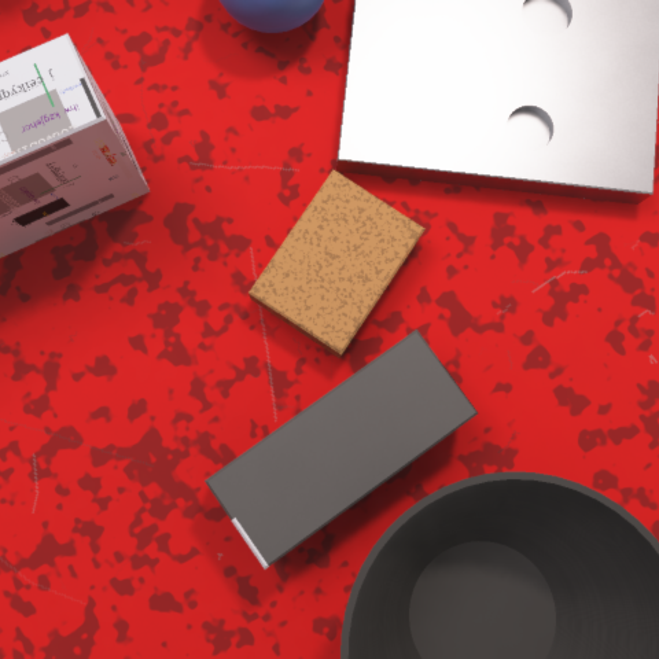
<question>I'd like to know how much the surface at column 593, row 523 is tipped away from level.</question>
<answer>about 66 deg</answer>
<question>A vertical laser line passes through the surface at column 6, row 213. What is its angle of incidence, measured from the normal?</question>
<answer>about 90 deg</answer>
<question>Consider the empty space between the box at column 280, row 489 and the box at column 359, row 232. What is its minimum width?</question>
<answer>about 8 mm</answer>
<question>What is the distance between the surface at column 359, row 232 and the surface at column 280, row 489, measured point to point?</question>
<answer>about 89 mm</answer>
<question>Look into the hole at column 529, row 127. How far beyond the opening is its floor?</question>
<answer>about 5 mm</answer>
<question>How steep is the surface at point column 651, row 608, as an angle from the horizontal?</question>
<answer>about 66 deg</answer>
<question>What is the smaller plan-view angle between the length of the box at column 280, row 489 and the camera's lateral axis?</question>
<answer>about 36 deg</answer>
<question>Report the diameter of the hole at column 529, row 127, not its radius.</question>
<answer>about 17 mm</answer>
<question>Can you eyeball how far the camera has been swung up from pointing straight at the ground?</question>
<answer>about 8 deg</answer>
